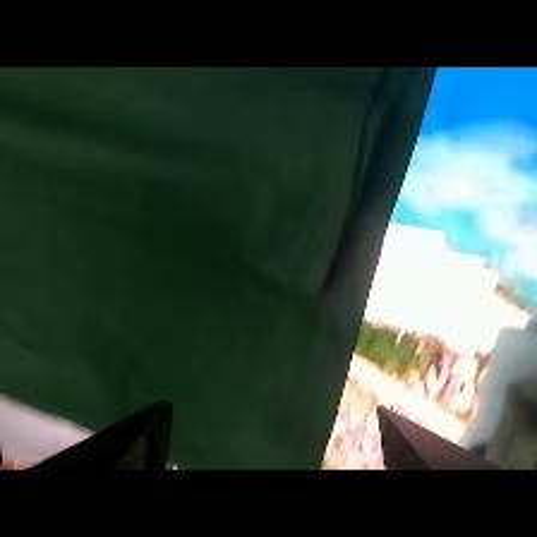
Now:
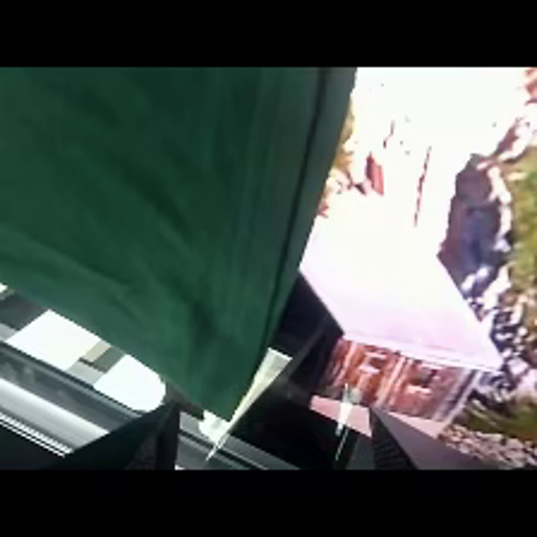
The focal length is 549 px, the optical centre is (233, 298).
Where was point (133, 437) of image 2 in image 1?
on the gripper
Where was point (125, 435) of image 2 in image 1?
on the gripper
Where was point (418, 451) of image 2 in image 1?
on the gripper
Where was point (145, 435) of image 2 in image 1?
on the gripper
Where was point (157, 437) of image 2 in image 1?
on the gripper
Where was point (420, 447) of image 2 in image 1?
on the gripper
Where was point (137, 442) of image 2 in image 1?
on the gripper
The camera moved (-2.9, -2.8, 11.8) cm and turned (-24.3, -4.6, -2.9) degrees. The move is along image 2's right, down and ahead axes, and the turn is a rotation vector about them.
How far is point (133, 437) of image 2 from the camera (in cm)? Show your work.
Same point in image 1: it moves with the camera, so can't triangulate
Estimated depth ~ 13.3 cm
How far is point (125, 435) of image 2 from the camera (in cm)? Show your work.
Same point in image 1: it moves with the camera, so can't triangulate
Estimated depth ~ 13.4 cm
